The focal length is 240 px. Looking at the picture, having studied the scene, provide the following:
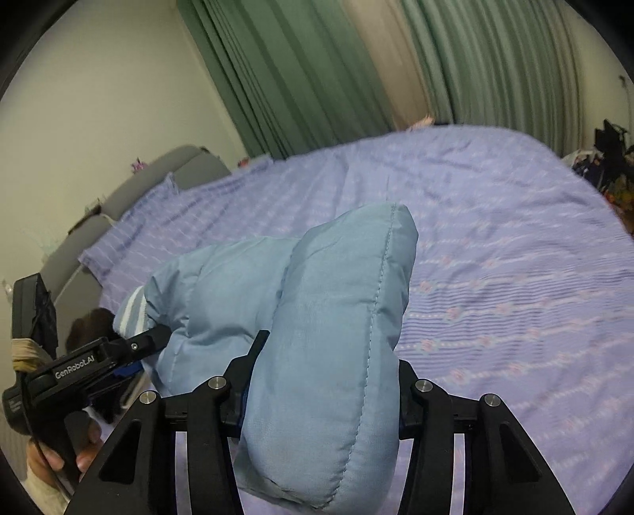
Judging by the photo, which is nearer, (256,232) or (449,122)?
(256,232)

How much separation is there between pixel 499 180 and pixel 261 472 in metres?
0.72

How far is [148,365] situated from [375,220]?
0.630ft

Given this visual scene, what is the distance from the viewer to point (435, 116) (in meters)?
1.42

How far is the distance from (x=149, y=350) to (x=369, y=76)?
6.485 feet

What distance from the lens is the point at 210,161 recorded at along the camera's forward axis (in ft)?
4.67

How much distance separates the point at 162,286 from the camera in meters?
0.17

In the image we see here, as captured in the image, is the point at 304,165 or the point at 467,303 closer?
the point at 467,303

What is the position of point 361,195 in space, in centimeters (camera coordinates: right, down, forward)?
(10.7, -19.8, 60.4)

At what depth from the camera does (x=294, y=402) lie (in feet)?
0.26

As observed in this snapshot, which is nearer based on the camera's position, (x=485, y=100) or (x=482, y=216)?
(x=482, y=216)

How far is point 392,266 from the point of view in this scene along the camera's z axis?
11.4cm

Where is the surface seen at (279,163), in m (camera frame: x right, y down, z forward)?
(-0.224, -0.606, 1.264)

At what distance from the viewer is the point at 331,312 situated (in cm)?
10.4

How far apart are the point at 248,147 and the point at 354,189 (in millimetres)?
1864

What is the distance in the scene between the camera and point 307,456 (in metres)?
0.07

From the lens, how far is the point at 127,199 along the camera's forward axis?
96.6cm

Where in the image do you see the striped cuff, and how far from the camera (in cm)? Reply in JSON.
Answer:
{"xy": [131, 309], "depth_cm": 17.1}

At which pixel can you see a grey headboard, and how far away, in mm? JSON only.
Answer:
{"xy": [131, 197], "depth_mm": 982}

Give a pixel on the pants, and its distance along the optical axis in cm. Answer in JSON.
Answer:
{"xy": [337, 317], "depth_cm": 10.1}
